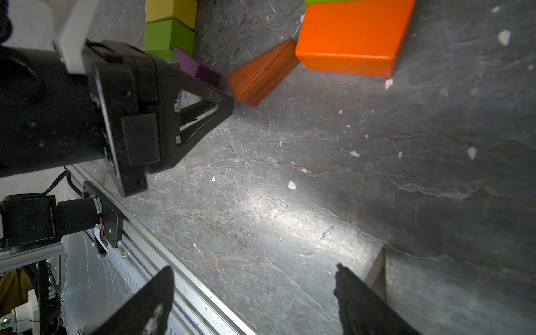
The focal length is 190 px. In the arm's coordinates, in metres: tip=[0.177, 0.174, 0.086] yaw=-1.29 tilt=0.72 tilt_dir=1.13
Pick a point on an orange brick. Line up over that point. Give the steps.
Orange brick: at (352, 34)
Where the gripper would land: (310, 229)
Offset right in the image ≈ 0.036 m
Offset up in the image ≈ 0.124 m
Image right, in the arm's axes = (cos(yaw), sin(yaw)) = (cos(-1.29), sin(-1.29)) = (0.277, -0.961)
Image up, in the arm's axes = (-sin(yaw), cos(yaw)) = (0.961, 0.277)
Move = offset right · image right + offset up · image up = 0.036 · (0.277, -0.961) + 0.124 · (0.961, 0.277) = (0.129, 0.000) m
Target = tip + move = (0.177, 0.174) + (0.129, 0.000) = (0.306, 0.174) m
Distance to move = √(0.129² + 0.000²) = 0.129 m
Already lined up (within 0.02 m)? 0.129 ≥ 0.02, so no
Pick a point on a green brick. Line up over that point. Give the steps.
Green brick: at (166, 33)
Where the gripper would land: (310, 229)
Offset right in the image ≈ -0.152 m
Offset up in the image ≈ 0.188 m
Image right, in the arm's axes = (cos(yaw), sin(yaw)) = (cos(-1.29), sin(-1.29)) = (0.277, -0.961)
Image up, in the arm's axes = (-sin(yaw), cos(yaw)) = (0.961, 0.277)
Move = offset right · image right + offset up · image up = -0.152 · (0.277, -0.961) + 0.188 · (0.961, 0.277) = (0.139, 0.198) m
Target = tip + move = (0.177, 0.174) + (0.139, 0.198) = (0.316, 0.372) m
Distance to move = √(0.139² + 0.198²) = 0.242 m
Already lined up (within 0.02 m)? 0.242 ≥ 0.02, so no
